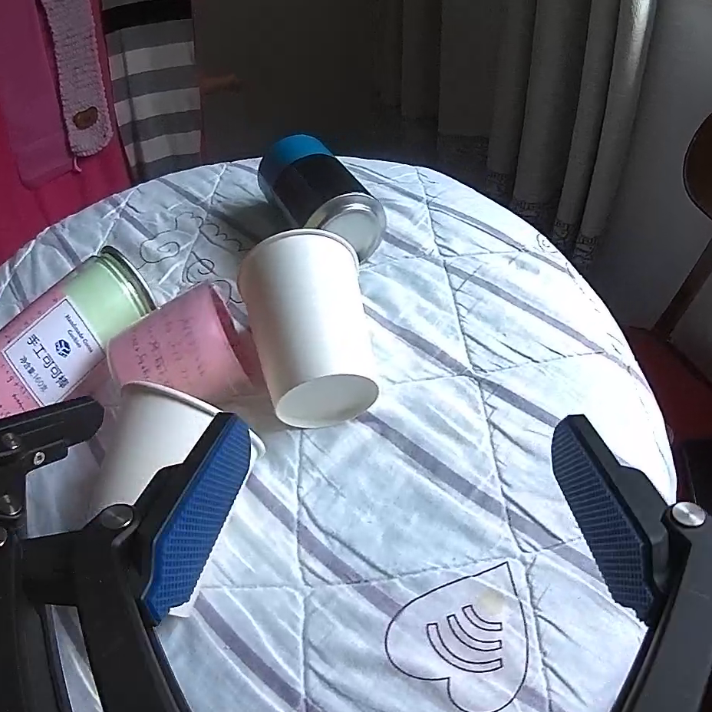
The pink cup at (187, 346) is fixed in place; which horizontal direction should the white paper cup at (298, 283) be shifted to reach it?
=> left
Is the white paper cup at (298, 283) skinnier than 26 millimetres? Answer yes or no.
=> no
